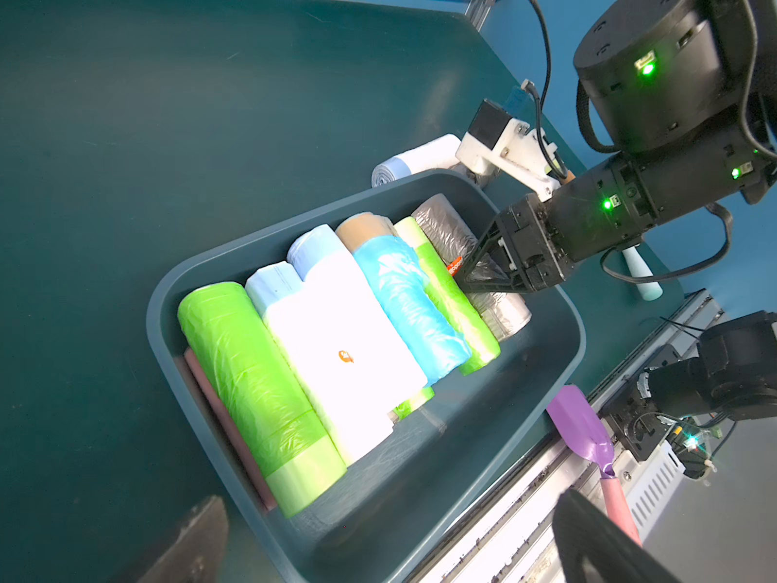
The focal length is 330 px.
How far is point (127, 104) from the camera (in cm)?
34.1
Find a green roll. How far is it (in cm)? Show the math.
Position in the image: (245, 367)
Opposite edges: (201, 287), (318, 496)
Size in pixels = √((318 - 201)² + (496 - 287)²) = 240 px
Actual size ≈ 14.2 cm
Depth = focal length × actual size / size in pixels = 330 × 14.2 / 240 = 19.5 cm
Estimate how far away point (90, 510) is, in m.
0.218
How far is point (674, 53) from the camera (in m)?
0.155
